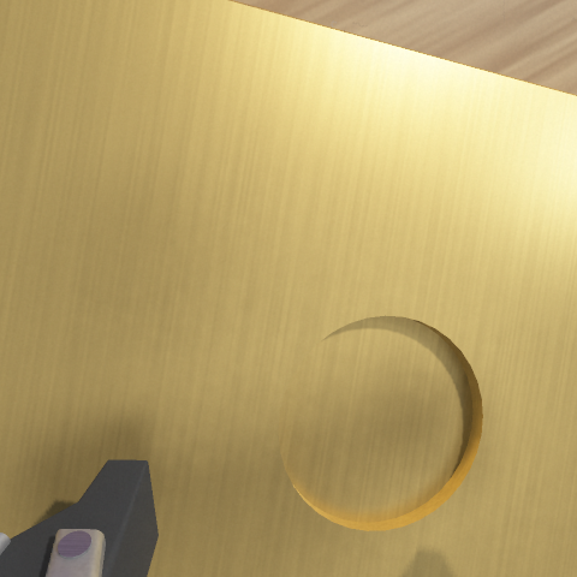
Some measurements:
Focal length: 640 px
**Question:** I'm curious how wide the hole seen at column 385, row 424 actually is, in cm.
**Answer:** 4.8 centimeters.

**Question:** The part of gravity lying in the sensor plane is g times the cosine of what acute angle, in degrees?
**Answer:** 78°.

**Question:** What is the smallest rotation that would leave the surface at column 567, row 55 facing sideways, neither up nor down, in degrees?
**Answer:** 90°.

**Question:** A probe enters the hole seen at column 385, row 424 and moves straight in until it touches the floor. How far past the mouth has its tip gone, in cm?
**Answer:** 0.5 centimeters.

